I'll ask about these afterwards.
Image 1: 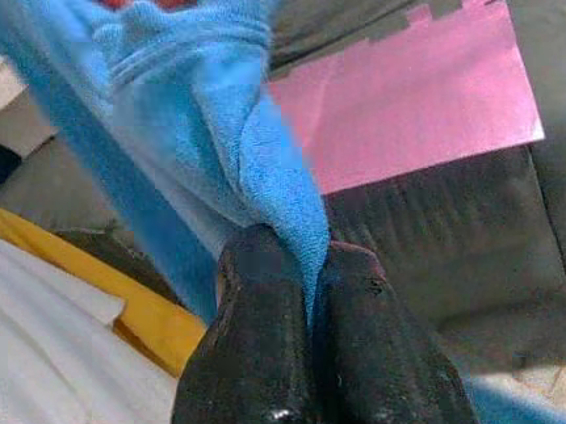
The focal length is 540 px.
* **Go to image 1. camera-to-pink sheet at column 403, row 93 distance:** 0.781 m
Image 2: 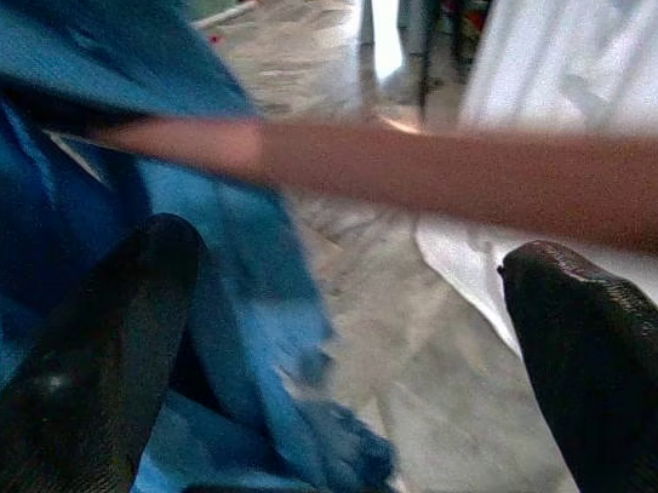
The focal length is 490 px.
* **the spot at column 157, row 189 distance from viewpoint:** 0.116 m
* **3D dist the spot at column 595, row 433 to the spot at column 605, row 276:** 0.023 m
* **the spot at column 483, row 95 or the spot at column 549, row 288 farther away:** the spot at column 483, row 95
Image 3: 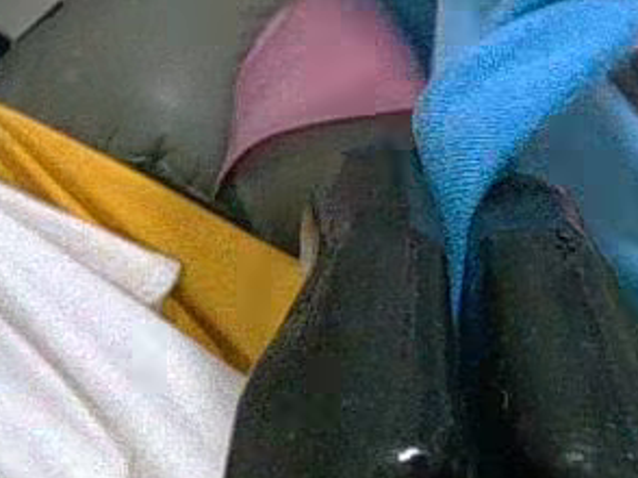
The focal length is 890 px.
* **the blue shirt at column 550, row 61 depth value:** 0.084 m
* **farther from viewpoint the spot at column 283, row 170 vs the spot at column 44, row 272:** the spot at column 283, row 170
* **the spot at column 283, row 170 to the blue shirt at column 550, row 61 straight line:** 0.749 m
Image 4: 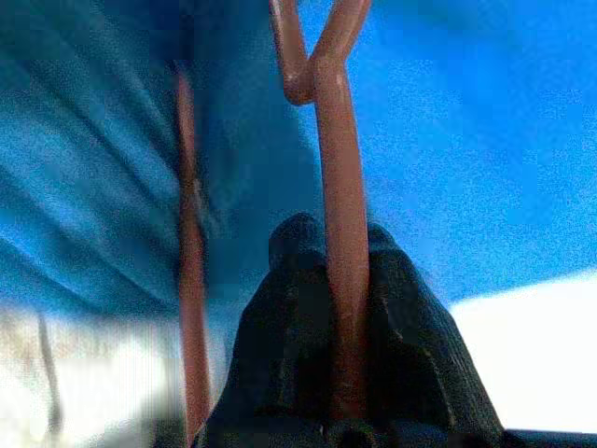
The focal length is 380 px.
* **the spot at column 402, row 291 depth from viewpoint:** 0.064 m
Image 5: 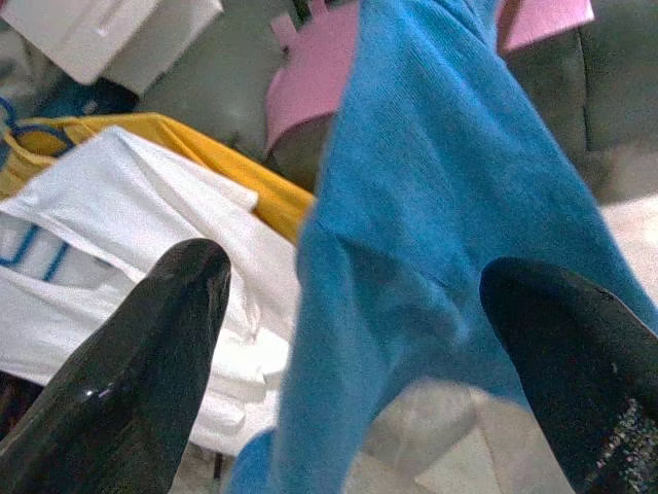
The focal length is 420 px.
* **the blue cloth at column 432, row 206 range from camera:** 0.107 m
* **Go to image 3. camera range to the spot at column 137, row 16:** 0.951 m
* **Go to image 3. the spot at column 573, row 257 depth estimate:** 0.069 m
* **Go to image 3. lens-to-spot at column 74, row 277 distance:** 0.722 m
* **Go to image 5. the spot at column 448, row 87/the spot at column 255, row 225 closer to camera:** the spot at column 448, row 87
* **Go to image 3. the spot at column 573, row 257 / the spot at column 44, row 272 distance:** 0.682 m
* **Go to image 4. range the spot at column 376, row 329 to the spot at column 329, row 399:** 0.014 m
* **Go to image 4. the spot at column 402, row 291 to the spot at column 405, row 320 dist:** 0.006 m
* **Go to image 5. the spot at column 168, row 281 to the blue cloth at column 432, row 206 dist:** 0.067 m
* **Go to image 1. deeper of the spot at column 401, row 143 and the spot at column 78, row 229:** the spot at column 78, row 229
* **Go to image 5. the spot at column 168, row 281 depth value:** 0.074 m
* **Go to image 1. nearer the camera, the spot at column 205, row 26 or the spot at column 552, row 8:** the spot at column 205, row 26
